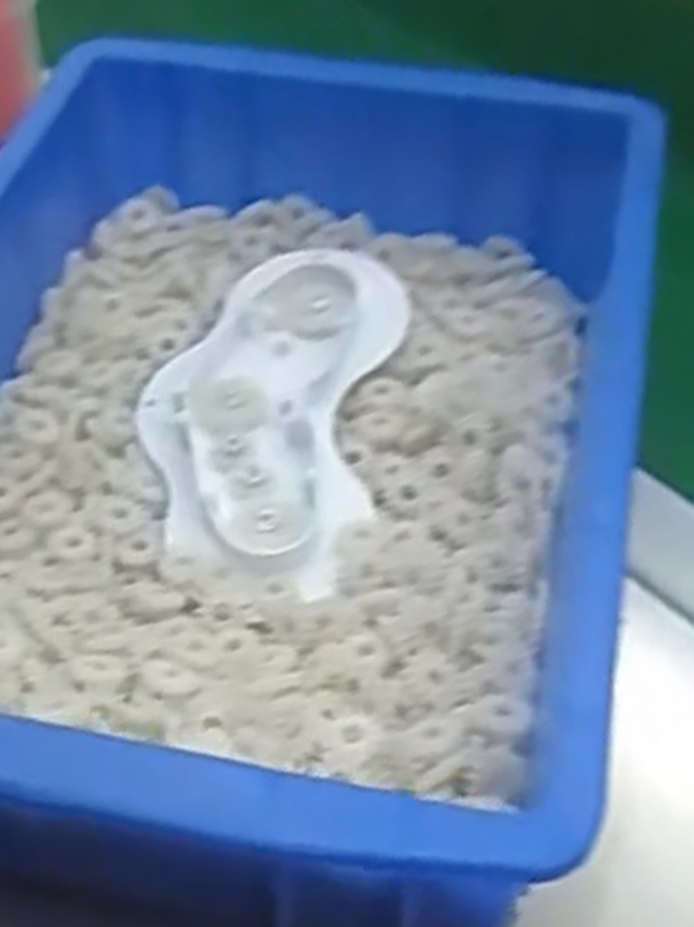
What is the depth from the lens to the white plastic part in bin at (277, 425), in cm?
39.3
